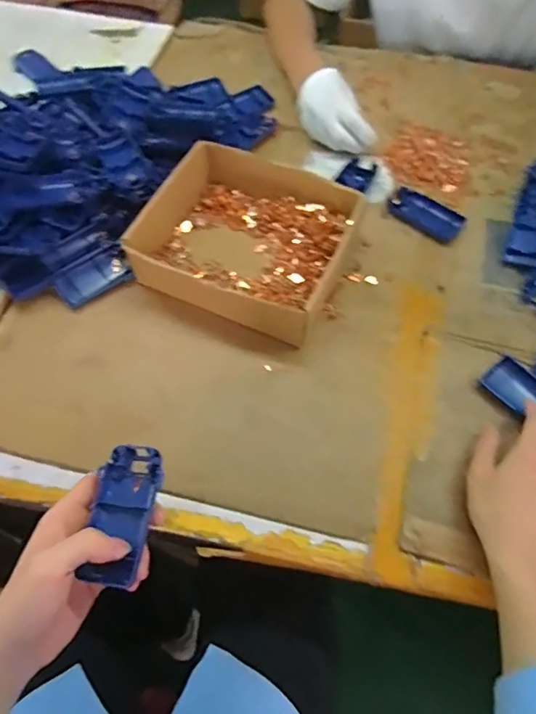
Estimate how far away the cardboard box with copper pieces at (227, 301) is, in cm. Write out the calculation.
Opposite edges: (148, 201), (339, 278)
True size ~ 23.5 cm
Size in the image = sqrt((339 - 148)**2 + (278 - 201)**2) = 206 px
Focal length ~ 520 px
Distance from the camera = focal length * true size / size in the image = 520 * 23.5 / 206 = 59.3 cm
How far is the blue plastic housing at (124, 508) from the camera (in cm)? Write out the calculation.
Opposite edges: (139, 446), (104, 587)
True size ~ 10.3 cm
Size in the image = sqrt((139 - 104)**2 + (587 - 446)**2) = 145 px
Distance from the camera = focal length * true size / size in the image = 520 * 10.3 / 145 = 36.9 cm
